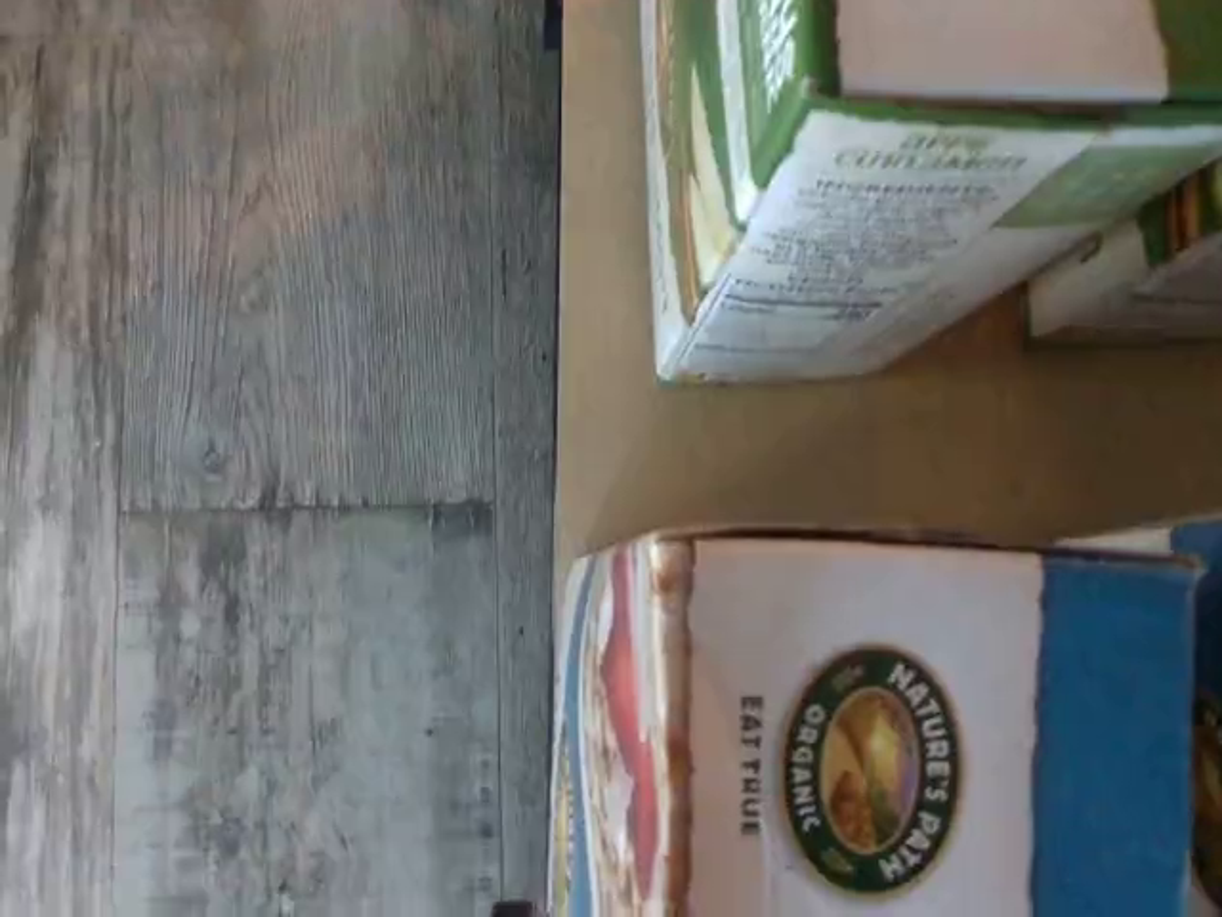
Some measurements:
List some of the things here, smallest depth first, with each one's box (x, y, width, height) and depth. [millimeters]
blue and white box: [548, 531, 649, 386], 135 mm
green and white box: [642, 0, 580, 380], 167 mm
green and white box: [1027, 166, 195, 178], 270 mm

